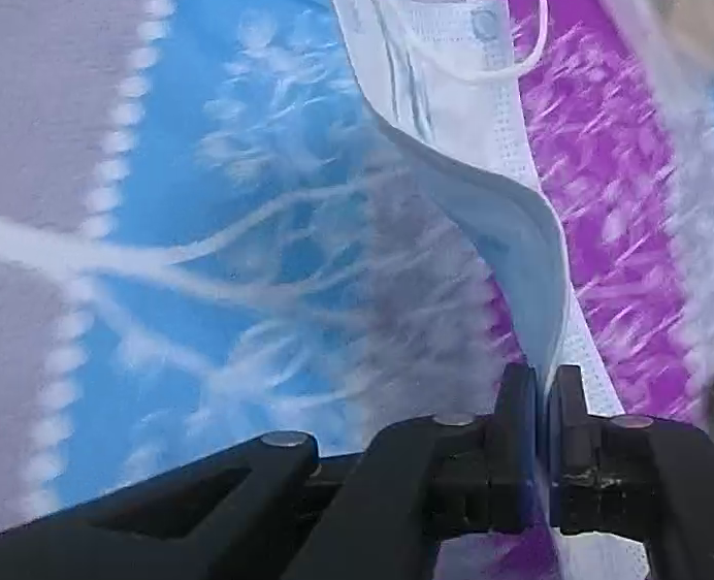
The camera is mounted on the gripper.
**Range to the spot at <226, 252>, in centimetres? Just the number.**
21.4

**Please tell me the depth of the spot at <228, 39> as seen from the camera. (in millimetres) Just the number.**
235

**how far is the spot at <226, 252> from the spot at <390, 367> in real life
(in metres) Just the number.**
0.057

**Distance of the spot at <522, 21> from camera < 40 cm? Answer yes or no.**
yes

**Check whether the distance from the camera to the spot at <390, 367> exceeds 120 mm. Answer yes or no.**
yes

